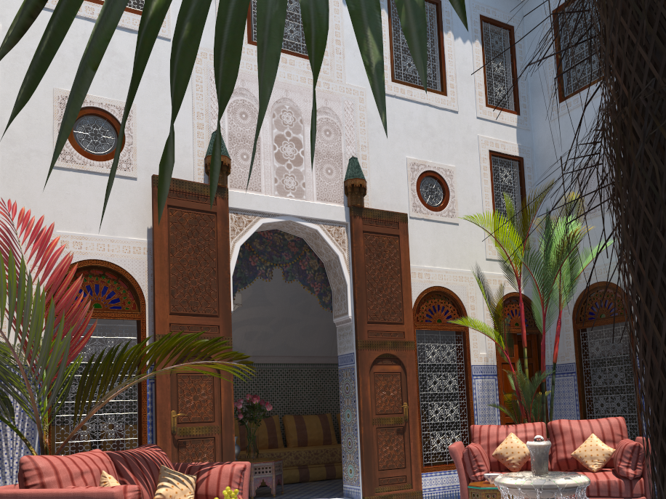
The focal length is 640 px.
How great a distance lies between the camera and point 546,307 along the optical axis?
505cm

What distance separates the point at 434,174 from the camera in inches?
239

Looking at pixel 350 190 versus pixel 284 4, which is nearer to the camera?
pixel 284 4

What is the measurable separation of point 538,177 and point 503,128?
0.62m

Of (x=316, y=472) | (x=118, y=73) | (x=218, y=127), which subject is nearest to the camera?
(x=218, y=127)

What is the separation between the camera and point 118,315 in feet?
14.3

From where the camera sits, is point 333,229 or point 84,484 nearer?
point 84,484

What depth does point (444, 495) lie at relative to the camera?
528 cm

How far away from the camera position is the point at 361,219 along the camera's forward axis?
546cm

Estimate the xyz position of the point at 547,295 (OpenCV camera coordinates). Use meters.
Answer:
(1.68, 0.36, 4.99)

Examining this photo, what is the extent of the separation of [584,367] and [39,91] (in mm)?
5104

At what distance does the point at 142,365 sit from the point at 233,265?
1.47 metres

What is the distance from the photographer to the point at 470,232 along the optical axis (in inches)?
242

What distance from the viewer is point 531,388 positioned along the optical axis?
4.96m

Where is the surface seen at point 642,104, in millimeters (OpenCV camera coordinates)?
(237, -109, 512)

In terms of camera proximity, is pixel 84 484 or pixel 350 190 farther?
pixel 350 190

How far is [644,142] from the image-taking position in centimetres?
45

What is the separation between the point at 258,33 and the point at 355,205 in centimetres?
393

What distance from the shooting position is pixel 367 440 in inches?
196

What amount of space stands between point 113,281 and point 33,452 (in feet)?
5.12

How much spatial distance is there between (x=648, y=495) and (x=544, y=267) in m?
1.87

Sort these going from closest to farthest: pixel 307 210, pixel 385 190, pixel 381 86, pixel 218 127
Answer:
pixel 218 127 < pixel 381 86 < pixel 307 210 < pixel 385 190

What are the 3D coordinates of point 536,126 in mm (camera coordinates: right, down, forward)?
(2101, -1252, 6846)
